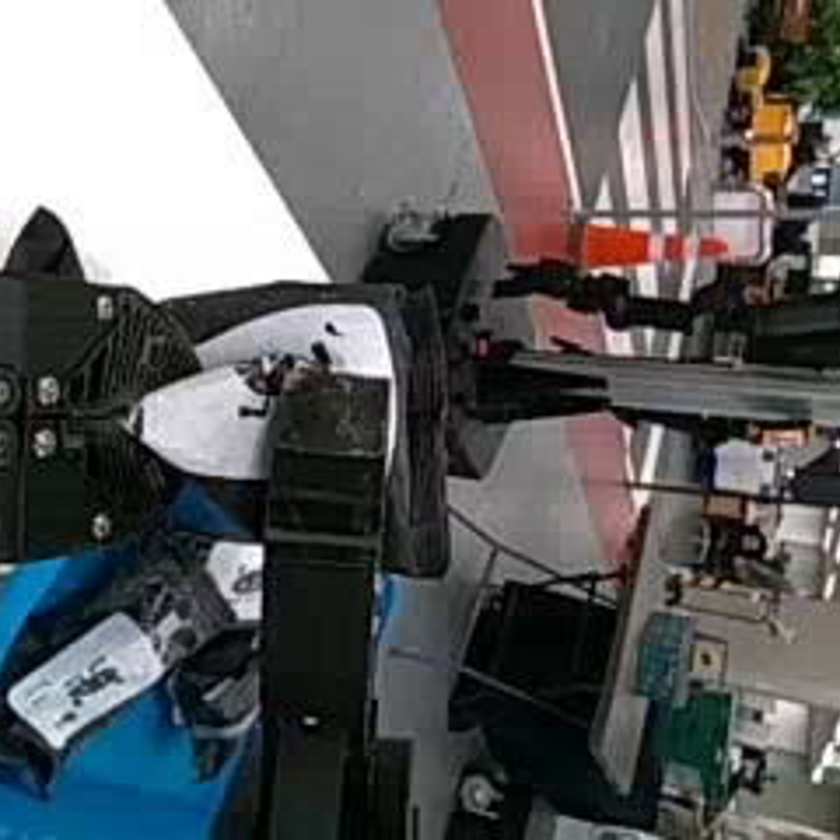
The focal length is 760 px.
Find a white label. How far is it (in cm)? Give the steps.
Location: (106, 670)
Endpoints: (66, 652), (109, 712)
Size in the image = sqrt((109 - 66)^2 + (712 - 652)^2) = 74 px
Real size: about 3.8 cm
Depth = focal length * real size / size in the image = 760 * 3.8 / 74 = 39.0 cm
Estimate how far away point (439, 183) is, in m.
2.460
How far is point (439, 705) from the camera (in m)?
2.859
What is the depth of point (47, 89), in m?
0.379
